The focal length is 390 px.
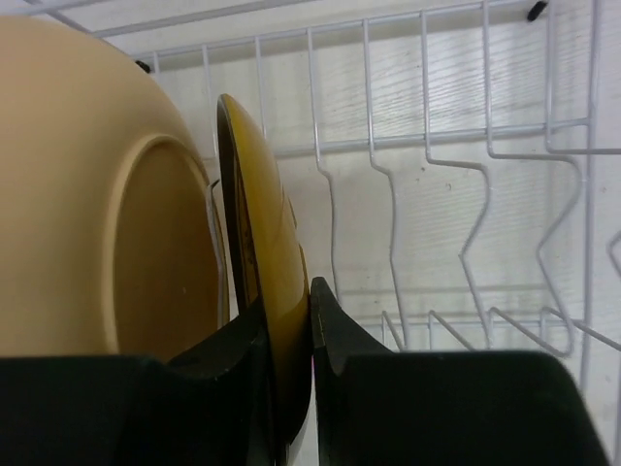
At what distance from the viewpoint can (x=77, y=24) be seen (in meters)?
0.24

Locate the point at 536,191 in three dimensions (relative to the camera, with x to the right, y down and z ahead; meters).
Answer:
(0.130, -0.026, 0.221)

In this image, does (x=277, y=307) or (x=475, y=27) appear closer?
(x=277, y=307)

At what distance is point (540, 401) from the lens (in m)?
0.03

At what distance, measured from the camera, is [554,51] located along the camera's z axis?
0.673ft

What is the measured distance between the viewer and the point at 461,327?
246mm

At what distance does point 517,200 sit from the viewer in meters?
0.22

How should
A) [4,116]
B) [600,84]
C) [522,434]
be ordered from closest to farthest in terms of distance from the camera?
[522,434], [4,116], [600,84]

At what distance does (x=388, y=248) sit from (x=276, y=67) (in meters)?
0.13

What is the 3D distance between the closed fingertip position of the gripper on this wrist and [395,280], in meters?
0.11

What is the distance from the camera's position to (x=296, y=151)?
23.8 centimetres

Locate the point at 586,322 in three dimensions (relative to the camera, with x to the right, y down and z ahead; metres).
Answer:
(0.167, 0.053, 0.231)

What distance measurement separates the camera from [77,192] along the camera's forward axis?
0.11 meters

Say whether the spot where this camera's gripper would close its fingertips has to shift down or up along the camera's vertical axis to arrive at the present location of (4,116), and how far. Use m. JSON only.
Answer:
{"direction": "up", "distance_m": 0.048}

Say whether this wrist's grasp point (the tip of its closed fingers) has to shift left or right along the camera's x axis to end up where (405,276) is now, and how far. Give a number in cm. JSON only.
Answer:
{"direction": "right", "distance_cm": 6.4}

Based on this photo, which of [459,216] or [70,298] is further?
[459,216]

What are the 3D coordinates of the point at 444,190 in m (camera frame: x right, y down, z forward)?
(0.080, -0.027, 0.230)

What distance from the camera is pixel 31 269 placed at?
94 millimetres

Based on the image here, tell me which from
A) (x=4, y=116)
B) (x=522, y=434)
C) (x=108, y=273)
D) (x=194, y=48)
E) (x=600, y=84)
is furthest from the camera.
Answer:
(x=194, y=48)

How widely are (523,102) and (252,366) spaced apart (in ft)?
0.70

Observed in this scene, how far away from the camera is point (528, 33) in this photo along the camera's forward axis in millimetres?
205

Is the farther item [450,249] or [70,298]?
[450,249]

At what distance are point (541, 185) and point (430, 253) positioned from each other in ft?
0.24

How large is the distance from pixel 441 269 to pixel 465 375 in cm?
21.9

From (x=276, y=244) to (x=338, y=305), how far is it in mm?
25

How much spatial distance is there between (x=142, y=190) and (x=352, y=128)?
0.13m

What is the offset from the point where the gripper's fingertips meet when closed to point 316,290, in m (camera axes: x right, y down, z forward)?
(0.007, -0.001, -0.025)
